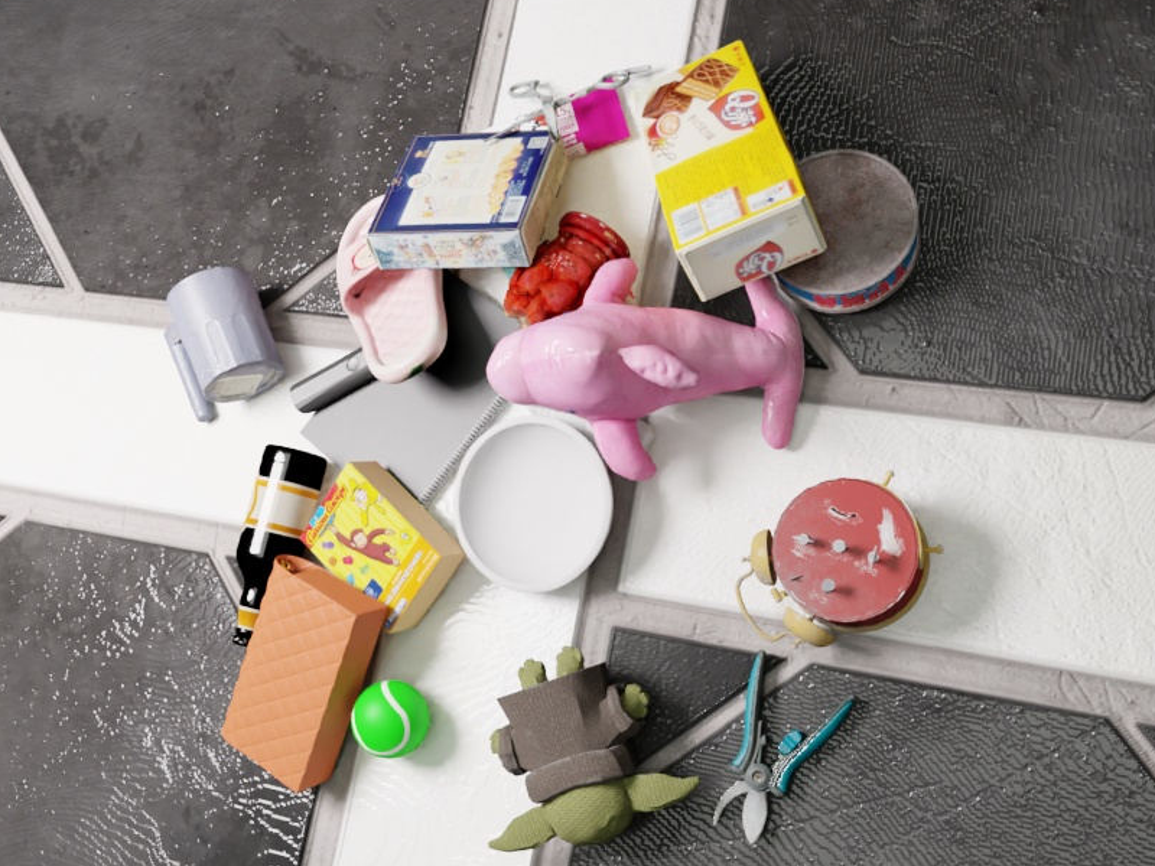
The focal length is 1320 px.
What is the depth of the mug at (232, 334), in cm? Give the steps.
Opposite edges: (195, 273), (244, 400)
Actual size across the line of sight ~ 13.1 cm
Size in pixels = sqrt((244 - 195)**2 + (400 - 273)**2) = 136 px
Distance from the camera = focal length * actual size / size in pixels = 1320 * 13.1 / 136 = 127.1 cm
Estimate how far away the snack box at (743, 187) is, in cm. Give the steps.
Opposite edges: (681, 67), (769, 275)
Actual size across the line of sight ~ 18.7 cm
Size in pixels = sqrt((769 - 681)**2 + (275 - 67)**2) = 226 px
Distance from the camera = focal length * actual size / size in pixels = 1320 * 18.7 / 226 = 109.2 cm
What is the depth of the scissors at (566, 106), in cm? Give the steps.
Opposite edges: (492, 135), (652, 69)
Actual size across the line of sight ~ 15.7 cm
Size in pixels = sqrt((652 - 492)**2 + (135 - 69)**2) = 173 px
Distance from the camera = focal length * actual size / size in pixels = 1320 * 15.7 / 173 = 119.8 cm
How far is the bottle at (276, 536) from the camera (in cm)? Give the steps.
Opposite edges: (299, 450), (244, 646)
Actual size across the line of sight ~ 18.5 cm
Size in pixels = sqrt((299 - 244)**2 + (646 - 450)**2) = 204 px
Distance from the camera = focal length * actual size / size in pixels = 1320 * 18.5 / 204 = 119.7 cm
